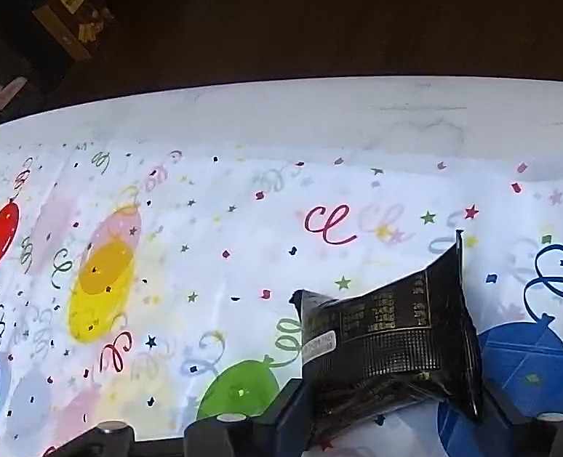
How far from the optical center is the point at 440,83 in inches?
8.97

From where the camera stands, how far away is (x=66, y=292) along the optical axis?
0.27 m

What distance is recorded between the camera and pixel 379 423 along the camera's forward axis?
6.62 inches

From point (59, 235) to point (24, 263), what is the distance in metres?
0.03

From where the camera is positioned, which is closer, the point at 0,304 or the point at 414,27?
the point at 0,304

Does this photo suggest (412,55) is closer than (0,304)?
No

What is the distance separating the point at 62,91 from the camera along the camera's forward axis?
6.517 feet

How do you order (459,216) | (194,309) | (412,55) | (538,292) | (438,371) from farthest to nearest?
(412,55) → (194,309) → (459,216) → (538,292) → (438,371)

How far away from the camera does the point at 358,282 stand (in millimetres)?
197

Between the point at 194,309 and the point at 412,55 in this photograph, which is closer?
the point at 194,309

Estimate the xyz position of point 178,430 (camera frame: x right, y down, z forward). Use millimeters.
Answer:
(-43, 77, 201)

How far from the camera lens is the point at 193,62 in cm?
163.5

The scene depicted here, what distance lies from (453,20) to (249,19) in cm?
66.7

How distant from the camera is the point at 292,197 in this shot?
0.23 metres

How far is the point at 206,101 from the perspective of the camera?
295mm

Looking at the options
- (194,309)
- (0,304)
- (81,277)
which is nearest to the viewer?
(194,309)

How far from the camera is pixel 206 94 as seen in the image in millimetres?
298

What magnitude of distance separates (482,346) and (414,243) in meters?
0.05

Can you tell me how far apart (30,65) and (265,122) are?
6.963 ft

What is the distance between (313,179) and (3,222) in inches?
9.19

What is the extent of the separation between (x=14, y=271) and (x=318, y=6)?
1394 mm

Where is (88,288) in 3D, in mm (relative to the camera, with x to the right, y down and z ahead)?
(-100, 29, 266)

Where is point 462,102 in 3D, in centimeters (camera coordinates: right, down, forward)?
(7.5, -5.4, 21.7)
